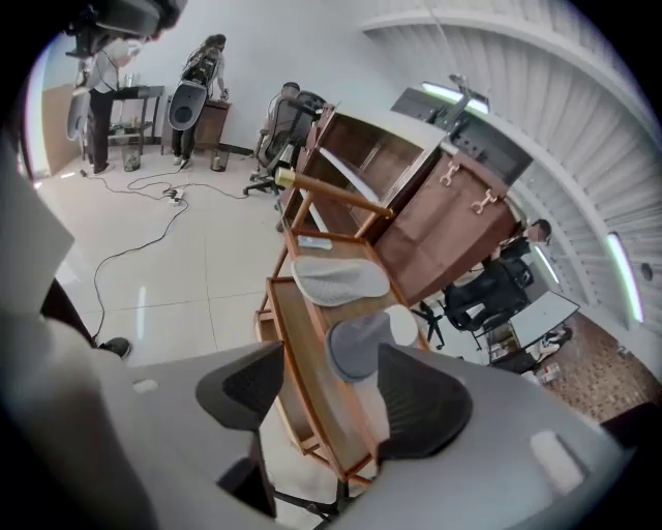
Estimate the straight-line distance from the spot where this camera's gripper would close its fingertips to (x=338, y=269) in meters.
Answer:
0.205

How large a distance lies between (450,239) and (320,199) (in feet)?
2.948

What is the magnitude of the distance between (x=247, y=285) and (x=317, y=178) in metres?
0.887

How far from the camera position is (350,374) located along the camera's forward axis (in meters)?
0.204

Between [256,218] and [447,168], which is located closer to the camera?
[447,168]

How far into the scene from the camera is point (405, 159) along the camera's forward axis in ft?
2.700

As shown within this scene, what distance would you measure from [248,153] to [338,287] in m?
2.906

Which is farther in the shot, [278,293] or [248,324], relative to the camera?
[248,324]

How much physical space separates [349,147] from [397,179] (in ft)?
1.359

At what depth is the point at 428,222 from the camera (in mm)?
415

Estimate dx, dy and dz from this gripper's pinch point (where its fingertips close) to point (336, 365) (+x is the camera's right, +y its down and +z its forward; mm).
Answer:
(13, 89, 93)

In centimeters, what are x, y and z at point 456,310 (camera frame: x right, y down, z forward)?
(112.0, 40.1, 116.2)

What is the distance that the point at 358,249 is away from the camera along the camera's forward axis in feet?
1.591

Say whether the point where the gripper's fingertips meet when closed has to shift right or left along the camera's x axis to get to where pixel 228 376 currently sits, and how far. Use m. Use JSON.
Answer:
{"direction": "left", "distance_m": 0.033}

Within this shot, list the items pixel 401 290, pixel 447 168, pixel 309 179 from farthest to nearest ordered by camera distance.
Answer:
pixel 401 290, pixel 447 168, pixel 309 179

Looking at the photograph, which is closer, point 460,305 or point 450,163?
point 450,163

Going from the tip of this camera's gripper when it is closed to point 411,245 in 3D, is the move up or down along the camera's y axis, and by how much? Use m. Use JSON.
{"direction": "up", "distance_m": 0.116}

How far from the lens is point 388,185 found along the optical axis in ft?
3.091

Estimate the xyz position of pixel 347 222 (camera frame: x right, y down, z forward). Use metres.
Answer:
(0.101, -0.297, 1.041)

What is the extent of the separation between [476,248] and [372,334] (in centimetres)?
36.0

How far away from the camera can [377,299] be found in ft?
1.233

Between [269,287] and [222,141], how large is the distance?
2774 millimetres

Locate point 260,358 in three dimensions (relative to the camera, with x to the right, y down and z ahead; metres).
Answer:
(-0.035, 0.045, 0.065)

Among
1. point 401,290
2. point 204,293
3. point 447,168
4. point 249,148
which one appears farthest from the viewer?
point 249,148

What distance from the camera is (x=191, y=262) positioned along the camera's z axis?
775 millimetres

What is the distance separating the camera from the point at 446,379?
42 millimetres

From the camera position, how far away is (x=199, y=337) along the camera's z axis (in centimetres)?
58.9
